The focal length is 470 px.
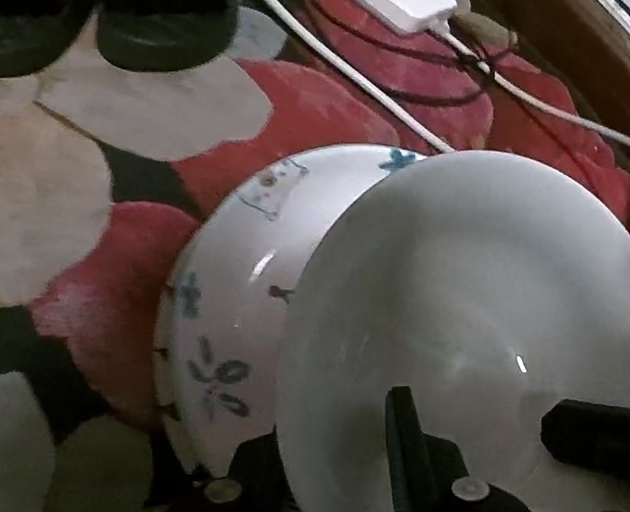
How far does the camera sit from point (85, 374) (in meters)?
0.19

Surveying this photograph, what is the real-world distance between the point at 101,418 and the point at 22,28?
0.25 metres

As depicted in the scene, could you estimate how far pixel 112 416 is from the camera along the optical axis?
186 millimetres

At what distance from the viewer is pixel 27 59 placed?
23.3cm

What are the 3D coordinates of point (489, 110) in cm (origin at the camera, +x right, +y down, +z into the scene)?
(14.4, -12.4, 36.4)

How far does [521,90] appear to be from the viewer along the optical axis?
0.37 metres

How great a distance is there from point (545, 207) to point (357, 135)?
20.1 centimetres

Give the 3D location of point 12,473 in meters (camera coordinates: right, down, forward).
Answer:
(-0.134, 0.090, 0.159)

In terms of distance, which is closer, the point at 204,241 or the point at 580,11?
the point at 204,241

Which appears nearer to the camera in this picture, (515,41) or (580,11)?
(580,11)

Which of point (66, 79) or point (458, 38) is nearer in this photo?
point (66, 79)

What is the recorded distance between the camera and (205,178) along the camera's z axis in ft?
0.82

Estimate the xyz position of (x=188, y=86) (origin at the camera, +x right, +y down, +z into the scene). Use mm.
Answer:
(-80, -105, 275)

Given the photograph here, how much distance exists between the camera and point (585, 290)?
4.66 inches

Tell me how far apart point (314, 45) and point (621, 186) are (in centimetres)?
32.9

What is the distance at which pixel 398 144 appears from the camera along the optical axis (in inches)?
12.14

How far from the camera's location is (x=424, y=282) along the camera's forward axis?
0.405 feet

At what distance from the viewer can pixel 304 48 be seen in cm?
32.3

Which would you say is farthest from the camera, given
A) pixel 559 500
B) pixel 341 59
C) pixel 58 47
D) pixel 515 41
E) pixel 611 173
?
pixel 515 41

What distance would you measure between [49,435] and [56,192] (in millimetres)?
121

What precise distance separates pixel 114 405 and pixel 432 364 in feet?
0.46

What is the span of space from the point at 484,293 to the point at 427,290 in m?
0.02

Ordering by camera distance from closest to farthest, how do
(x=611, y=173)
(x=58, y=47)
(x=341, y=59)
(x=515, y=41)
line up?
1. (x=58, y=47)
2. (x=341, y=59)
3. (x=611, y=173)
4. (x=515, y=41)
